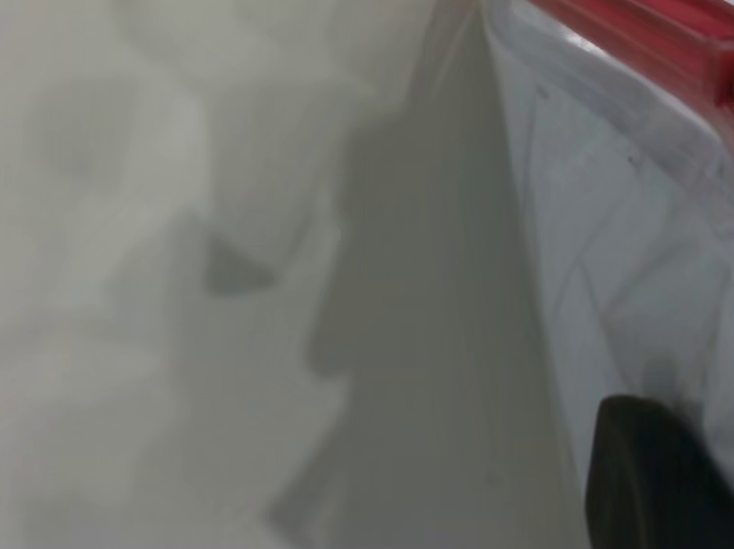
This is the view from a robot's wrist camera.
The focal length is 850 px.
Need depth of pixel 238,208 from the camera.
In camera coordinates, pixel 238,208 has a depth of 24.2 centimeters.
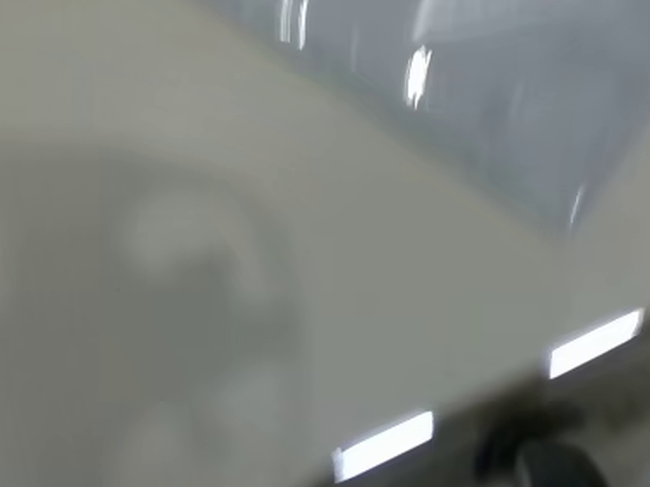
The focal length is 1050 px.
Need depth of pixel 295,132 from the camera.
In camera coordinates, pixel 295,132 has a depth of 50.9 centimeters.
